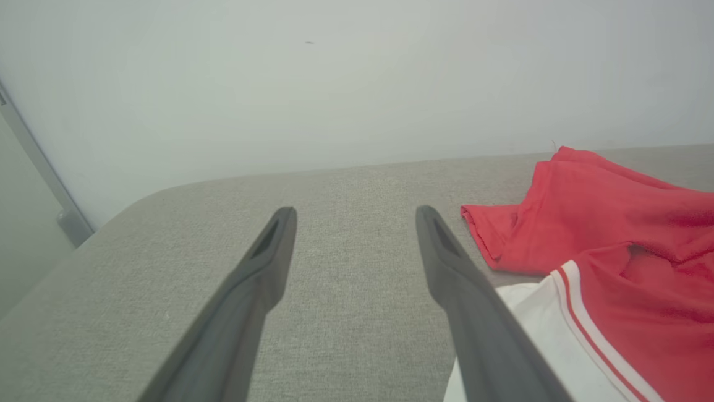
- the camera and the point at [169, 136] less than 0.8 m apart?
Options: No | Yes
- Yes
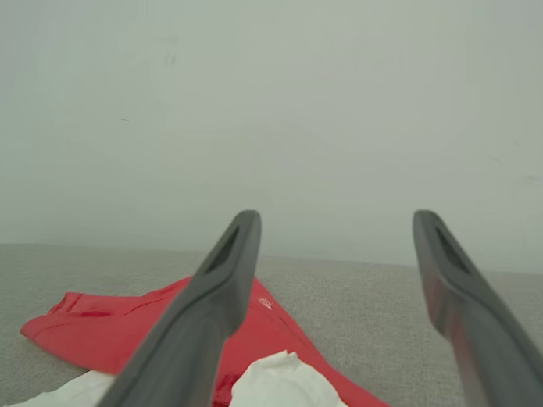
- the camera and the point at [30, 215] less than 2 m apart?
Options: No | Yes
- Yes
